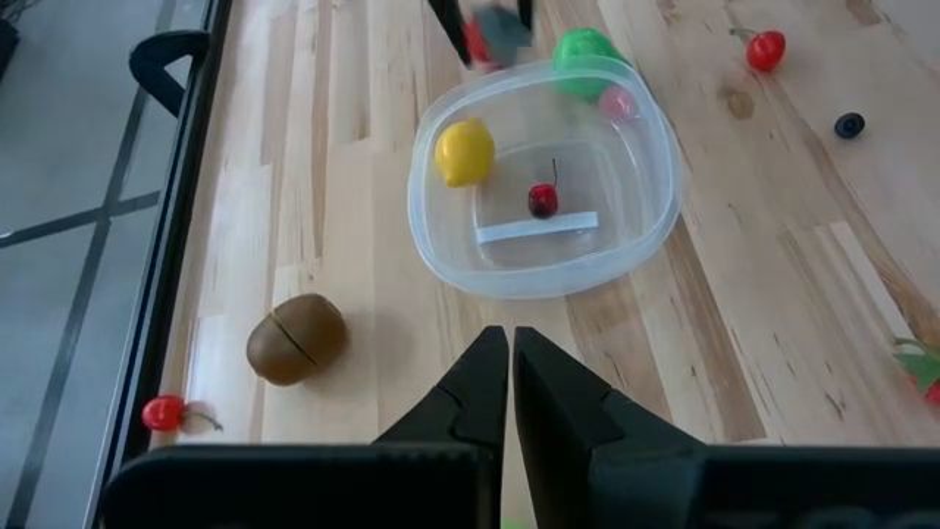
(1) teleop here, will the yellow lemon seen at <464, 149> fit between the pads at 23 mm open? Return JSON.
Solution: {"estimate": false}
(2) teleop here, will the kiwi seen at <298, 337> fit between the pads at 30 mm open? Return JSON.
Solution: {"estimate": false}
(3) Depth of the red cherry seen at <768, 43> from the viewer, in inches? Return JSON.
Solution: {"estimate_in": 13.5}
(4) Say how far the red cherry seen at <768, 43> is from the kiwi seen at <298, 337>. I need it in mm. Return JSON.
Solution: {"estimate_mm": 388}
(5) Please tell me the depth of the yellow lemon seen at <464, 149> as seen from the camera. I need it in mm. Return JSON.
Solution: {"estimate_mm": 339}
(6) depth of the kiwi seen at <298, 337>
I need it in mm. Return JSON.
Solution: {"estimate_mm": 299}
